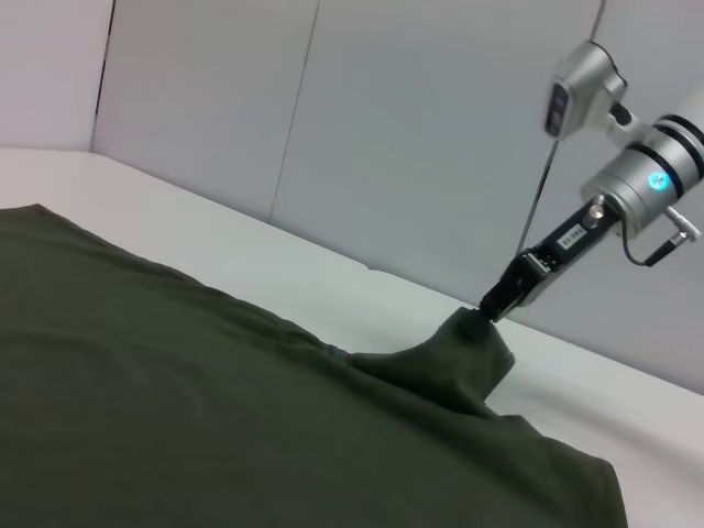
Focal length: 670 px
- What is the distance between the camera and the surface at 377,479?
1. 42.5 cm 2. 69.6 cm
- 1.
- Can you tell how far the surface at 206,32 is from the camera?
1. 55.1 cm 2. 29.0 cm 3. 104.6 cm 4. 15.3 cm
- 3.
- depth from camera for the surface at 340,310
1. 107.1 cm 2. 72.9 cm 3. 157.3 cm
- 2.
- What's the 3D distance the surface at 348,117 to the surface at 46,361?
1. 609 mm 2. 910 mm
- 1.
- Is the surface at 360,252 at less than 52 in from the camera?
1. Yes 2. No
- 1.
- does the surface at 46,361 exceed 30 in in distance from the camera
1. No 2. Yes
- 1.
